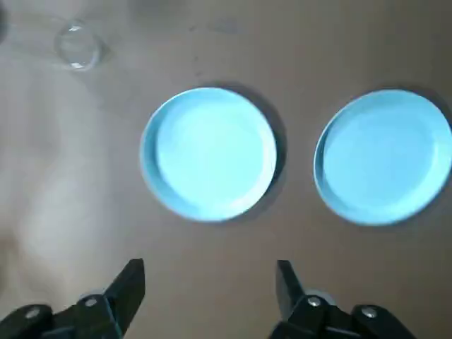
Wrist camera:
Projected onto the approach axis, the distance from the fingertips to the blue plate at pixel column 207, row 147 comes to 24 centimetres.
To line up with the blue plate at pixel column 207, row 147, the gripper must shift left.
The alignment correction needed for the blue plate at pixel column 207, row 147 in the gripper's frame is 2 centimetres to the left and 6 centimetres up.
